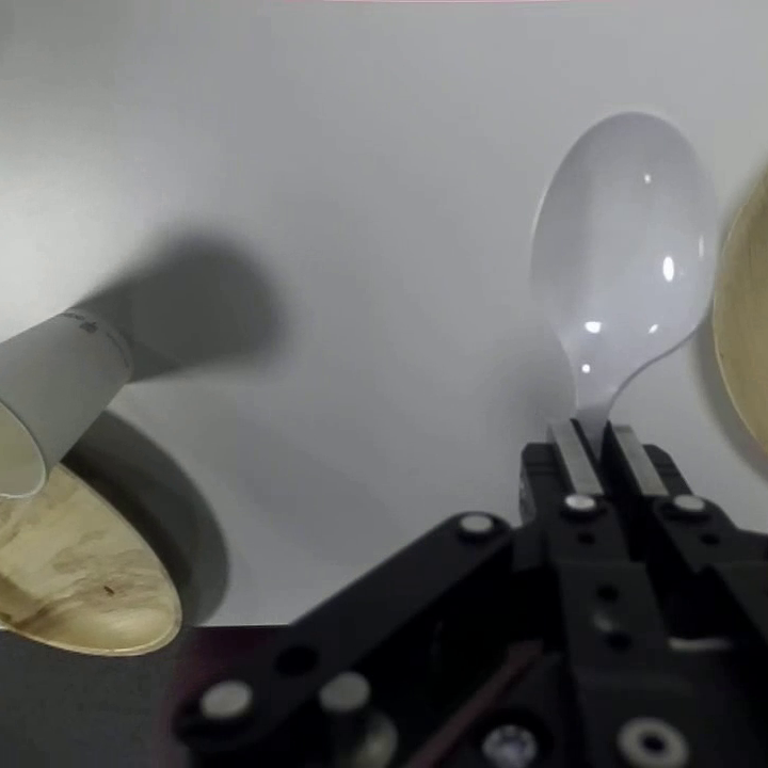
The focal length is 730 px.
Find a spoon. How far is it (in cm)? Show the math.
Position in the image: (625, 232)
Endpoints: (530, 276), (713, 276)
Size in pixels = 713 - 530 = 183 px
True size ≈ 4.1 cm
Distance from the camera = focal length · true size / size in pixels = 730 · 4.1 / 183 = 16.4 cm
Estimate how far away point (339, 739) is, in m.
0.084
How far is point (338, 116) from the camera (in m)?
0.315
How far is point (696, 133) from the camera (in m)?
0.279
